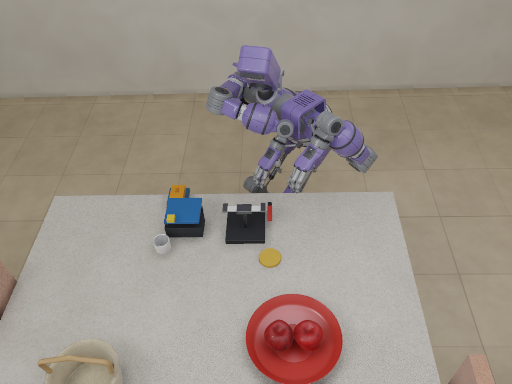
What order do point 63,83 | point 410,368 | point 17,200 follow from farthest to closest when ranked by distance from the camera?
1. point 63,83
2. point 17,200
3. point 410,368

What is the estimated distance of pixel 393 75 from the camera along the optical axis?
3673mm

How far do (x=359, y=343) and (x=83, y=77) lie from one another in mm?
3179

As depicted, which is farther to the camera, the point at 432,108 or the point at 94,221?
the point at 432,108

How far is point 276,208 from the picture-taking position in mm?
1969

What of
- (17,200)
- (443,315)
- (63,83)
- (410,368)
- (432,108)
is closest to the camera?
(410,368)

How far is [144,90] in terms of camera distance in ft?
12.567

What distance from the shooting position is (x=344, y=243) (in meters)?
1.827

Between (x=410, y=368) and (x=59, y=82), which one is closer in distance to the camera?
(x=410, y=368)

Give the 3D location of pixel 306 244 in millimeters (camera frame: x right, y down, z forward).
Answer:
(203, 211, 1832)

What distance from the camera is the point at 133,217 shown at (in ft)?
6.457

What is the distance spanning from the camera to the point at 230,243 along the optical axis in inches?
72.66

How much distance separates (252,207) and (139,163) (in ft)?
5.603

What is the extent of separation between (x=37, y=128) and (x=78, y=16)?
0.928 meters

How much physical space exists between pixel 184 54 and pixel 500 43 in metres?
2.412

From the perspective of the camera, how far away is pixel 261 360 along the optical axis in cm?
149.5

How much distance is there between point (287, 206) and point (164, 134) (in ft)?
5.918

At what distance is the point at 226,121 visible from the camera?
140.46 inches

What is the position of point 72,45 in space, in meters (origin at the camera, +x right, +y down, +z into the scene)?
(-1.423, -1.136, 3.541)

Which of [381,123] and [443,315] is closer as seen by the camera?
[443,315]

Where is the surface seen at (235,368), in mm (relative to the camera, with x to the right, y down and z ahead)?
(-67, 581, 1502)

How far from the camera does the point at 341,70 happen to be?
11.975 ft

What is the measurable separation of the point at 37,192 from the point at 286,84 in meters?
2.059
